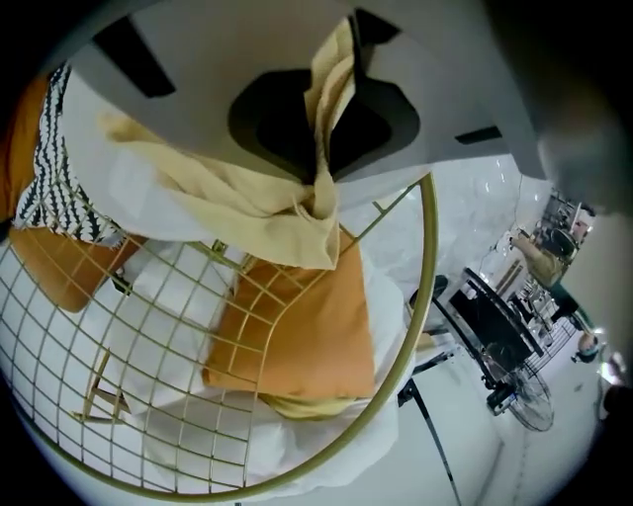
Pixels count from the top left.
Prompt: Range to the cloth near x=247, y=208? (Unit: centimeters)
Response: Relative to the camera, the cloth near x=247, y=208 sits at a depth of 12.4 centimetres.

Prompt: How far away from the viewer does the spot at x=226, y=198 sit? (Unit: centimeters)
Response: In this image, the depth of the spot at x=226, y=198 is roughly 12.1 centimetres.

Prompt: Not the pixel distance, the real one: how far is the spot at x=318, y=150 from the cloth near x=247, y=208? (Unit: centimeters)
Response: Measured point to point, the spot at x=318, y=150 and the cloth near x=247, y=208 are 7.8 centimetres apart.

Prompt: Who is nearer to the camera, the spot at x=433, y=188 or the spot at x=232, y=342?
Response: The nearer to the camera, of the spot at x=433, y=188 and the spot at x=232, y=342, is the spot at x=433, y=188.

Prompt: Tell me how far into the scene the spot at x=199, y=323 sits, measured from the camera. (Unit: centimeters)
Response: In this image, the depth of the spot at x=199, y=323 is roughly 30.8 centimetres.

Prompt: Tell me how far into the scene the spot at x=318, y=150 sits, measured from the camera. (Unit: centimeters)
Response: The z-distance from the camera to the spot at x=318, y=150 is 9.8 centimetres.

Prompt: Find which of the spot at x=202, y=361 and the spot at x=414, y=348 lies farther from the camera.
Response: Between the spot at x=202, y=361 and the spot at x=414, y=348, the one lying at greater depth is the spot at x=202, y=361.

